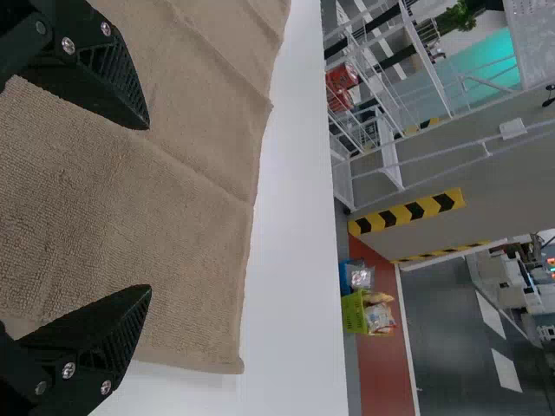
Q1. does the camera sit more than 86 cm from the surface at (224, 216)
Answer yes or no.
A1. no

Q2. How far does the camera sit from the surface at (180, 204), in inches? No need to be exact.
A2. 13 in

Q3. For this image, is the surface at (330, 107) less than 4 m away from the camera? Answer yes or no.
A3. yes

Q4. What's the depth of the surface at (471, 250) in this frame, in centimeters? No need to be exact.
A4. 274 cm

